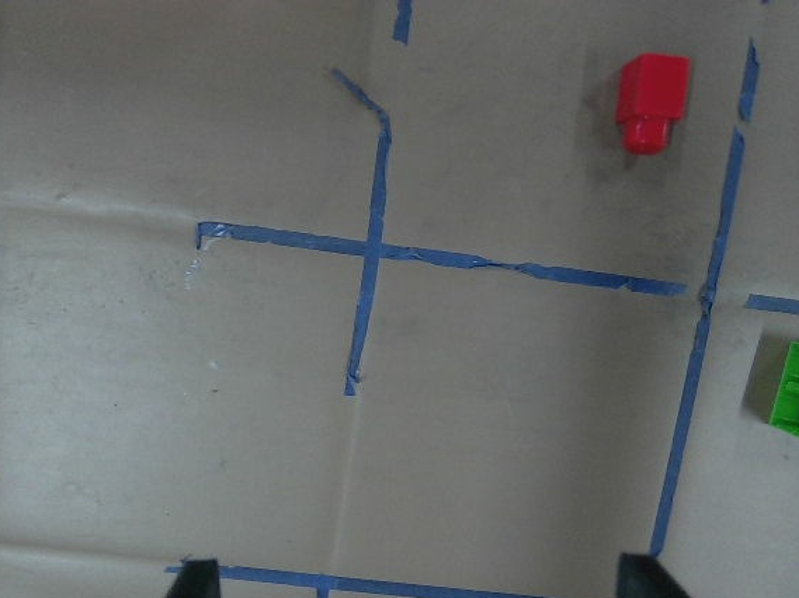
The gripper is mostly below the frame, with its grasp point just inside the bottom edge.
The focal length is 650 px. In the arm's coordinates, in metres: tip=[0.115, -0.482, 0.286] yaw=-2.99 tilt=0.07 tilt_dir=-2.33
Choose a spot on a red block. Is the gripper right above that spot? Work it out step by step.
Red block: at (655, 77)
Spot straight below the gripper: (363, 390)
Gap right in the image ≈ 0.182 m
Gap up in the image ≈ 0.198 m
Image right, in the arm's axes = (cos(yaw), sin(yaw)) = (cos(-2.99), sin(-2.99)) = (-0.989, -0.151)
Image up, in the arm's axes = (-sin(yaw), cos(yaw)) = (0.151, -0.989)
Move = gap right × image right + gap up × image up = 0.182 × (-0.989, -0.151) + 0.198 × (0.151, -0.989) = (-0.150, -0.223) m
Target = tip + move = (0.115, -0.482) + (-0.150, -0.223) = (-0.035, -0.705) m
Distance to move = √((-0.150)² + (-0.223)²) = 0.269 m
Lined up (within 0.02 m)? 0.269 ≥ 0.02, so no
